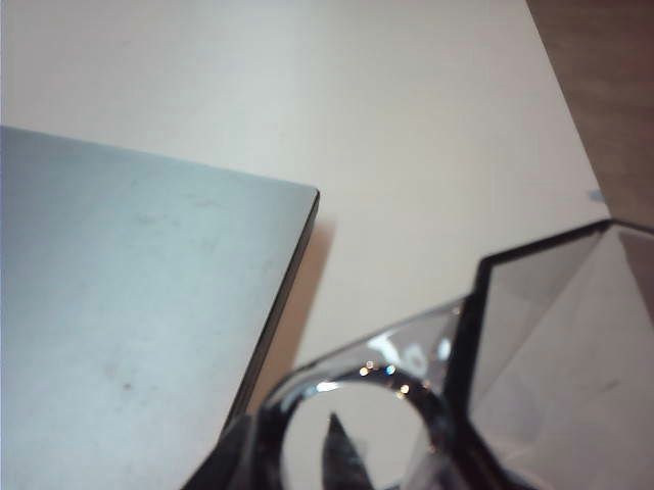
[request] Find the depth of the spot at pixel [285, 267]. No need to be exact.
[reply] It's roughly 19 cm from the lens.
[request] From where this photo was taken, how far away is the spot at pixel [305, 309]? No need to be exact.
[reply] Somewhere near 20 cm.
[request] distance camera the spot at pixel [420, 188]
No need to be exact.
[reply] I'd estimate 27 cm.
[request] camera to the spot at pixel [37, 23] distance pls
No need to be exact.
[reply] The depth is 40 cm.
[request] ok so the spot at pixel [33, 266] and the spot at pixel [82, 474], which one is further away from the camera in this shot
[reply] I think the spot at pixel [33, 266].
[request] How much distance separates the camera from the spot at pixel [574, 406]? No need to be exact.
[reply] 18 cm, roughly.
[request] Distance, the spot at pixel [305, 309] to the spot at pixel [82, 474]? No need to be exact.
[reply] I'd say 10 cm.
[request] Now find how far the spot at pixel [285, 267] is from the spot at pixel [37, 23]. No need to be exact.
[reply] approx 37 cm
